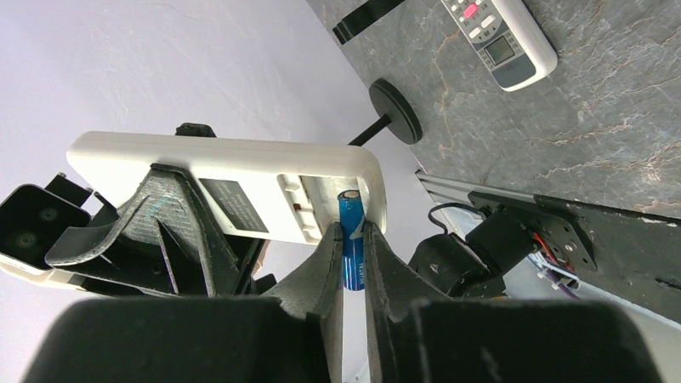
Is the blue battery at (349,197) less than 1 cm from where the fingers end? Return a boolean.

false

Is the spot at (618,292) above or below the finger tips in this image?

Below.

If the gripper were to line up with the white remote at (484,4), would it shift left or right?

Right.

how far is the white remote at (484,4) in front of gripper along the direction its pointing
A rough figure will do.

Approx. 16 cm.

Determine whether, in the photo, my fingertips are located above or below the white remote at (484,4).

Below.

